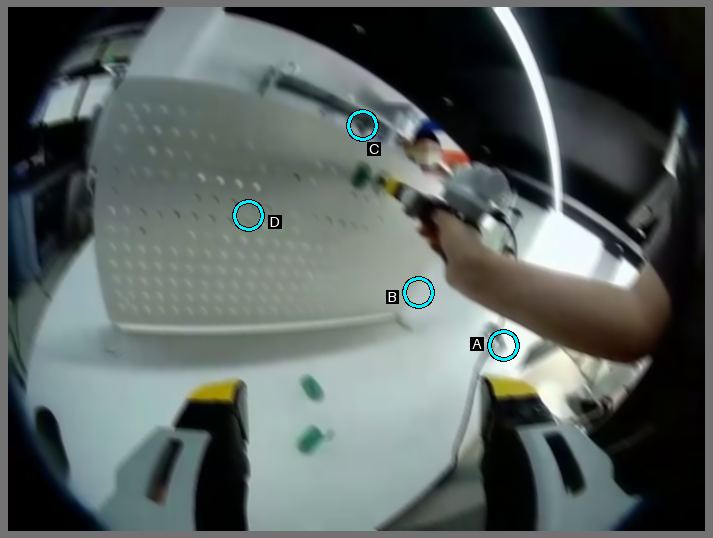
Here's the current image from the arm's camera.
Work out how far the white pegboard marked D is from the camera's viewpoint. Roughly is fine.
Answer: 282 mm
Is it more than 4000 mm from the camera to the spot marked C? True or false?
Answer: false
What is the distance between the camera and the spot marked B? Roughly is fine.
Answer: 904 mm
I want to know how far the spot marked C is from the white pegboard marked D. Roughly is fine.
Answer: 3056 mm
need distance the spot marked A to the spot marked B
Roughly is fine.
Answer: 411 mm
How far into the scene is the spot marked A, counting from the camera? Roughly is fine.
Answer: 721 mm
